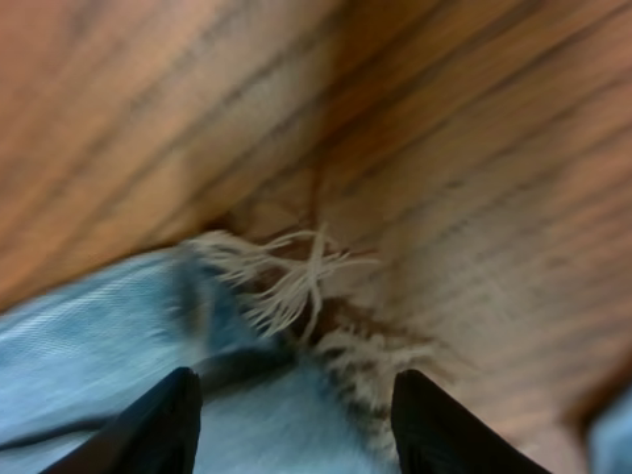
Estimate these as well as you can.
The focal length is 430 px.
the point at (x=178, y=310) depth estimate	4.3 in.
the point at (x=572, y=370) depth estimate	4.4 in.
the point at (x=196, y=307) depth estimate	4.3 in.
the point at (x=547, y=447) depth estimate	4.9 in.
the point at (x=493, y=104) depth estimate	3.3 in.
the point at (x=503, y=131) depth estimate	3.4 in.
